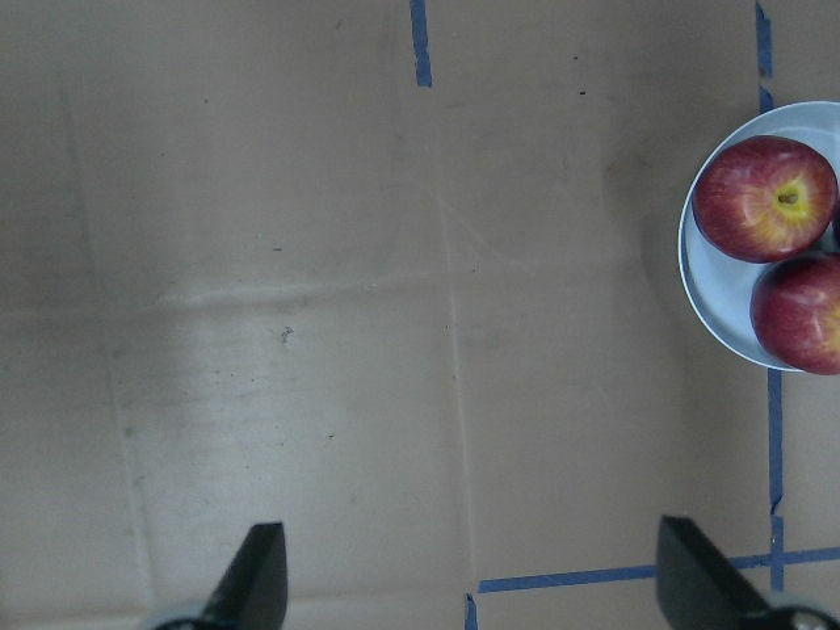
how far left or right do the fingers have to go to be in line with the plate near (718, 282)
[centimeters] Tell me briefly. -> Close to 19.4 cm to the right.
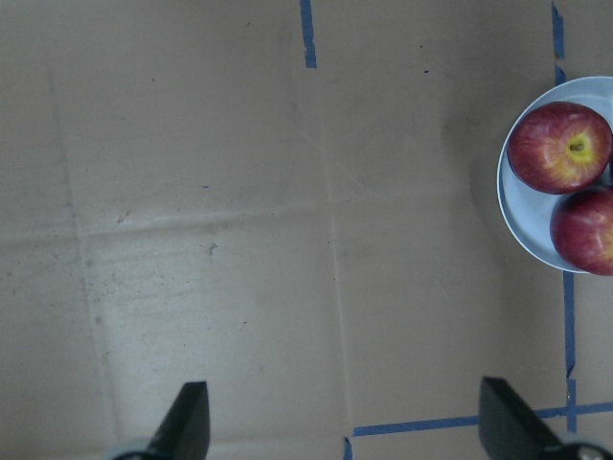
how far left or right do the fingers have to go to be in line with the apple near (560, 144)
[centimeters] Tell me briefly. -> Close to 19.2 cm to the right.
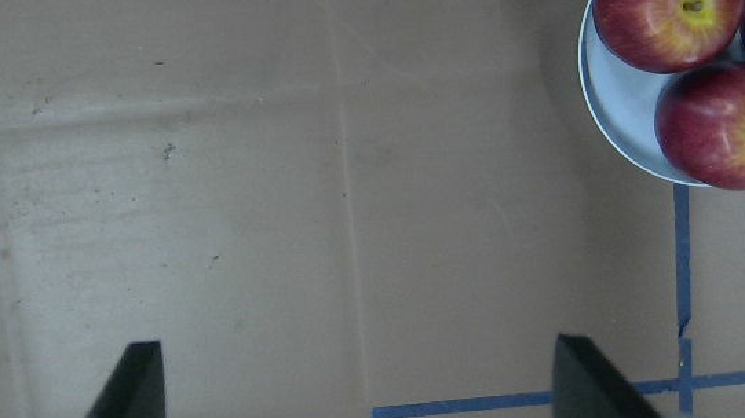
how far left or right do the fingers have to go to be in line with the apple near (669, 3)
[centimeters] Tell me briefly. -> Close to 19.2 cm to the right.
